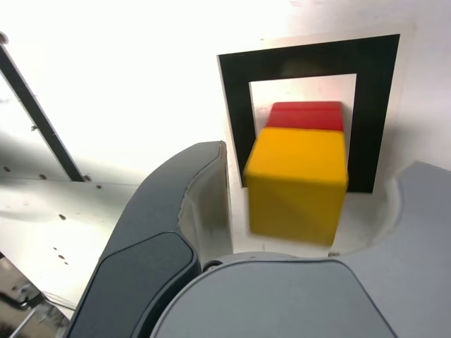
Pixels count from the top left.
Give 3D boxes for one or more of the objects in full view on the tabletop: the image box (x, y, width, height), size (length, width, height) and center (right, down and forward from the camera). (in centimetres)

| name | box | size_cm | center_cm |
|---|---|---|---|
| red block | [266, 101, 77, 30] | [3.9, 0.4, 3.1] | [4.6, -3.3, 16.0] |

